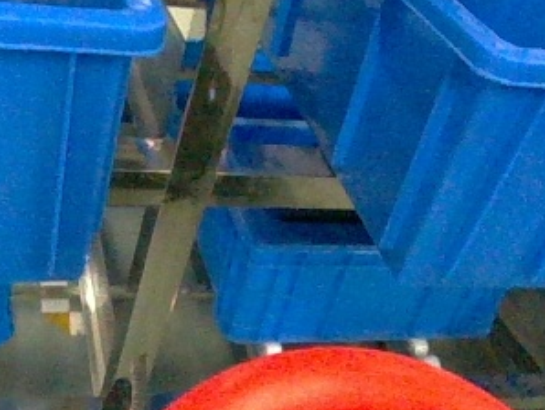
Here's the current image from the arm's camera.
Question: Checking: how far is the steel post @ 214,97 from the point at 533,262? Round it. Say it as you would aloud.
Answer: twenty-four centimetres

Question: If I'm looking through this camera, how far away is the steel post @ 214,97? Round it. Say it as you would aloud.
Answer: fifty-one centimetres

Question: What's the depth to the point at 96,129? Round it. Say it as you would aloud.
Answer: thirty-six centimetres

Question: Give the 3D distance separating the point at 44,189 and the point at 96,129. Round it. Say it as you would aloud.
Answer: four centimetres

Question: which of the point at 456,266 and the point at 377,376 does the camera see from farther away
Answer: the point at 456,266

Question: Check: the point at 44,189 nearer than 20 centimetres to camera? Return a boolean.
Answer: false

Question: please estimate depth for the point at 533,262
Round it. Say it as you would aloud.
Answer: fifty-one centimetres

